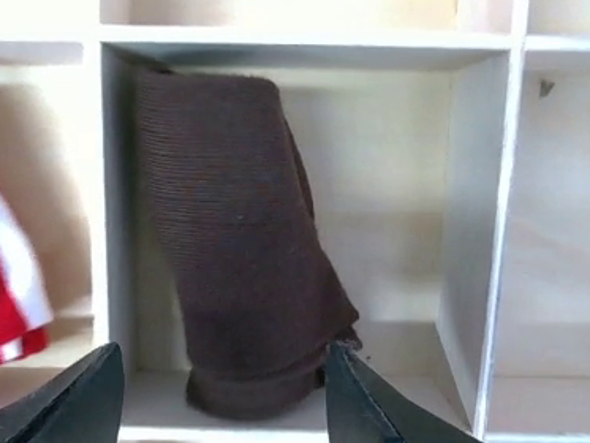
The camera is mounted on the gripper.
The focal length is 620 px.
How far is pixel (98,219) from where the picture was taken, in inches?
6.5in
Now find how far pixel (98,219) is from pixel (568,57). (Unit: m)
0.135m
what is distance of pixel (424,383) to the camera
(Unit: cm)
21.7cm
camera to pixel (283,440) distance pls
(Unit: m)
0.176m
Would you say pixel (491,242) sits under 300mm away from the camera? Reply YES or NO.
YES
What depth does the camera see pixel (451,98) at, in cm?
21.2cm
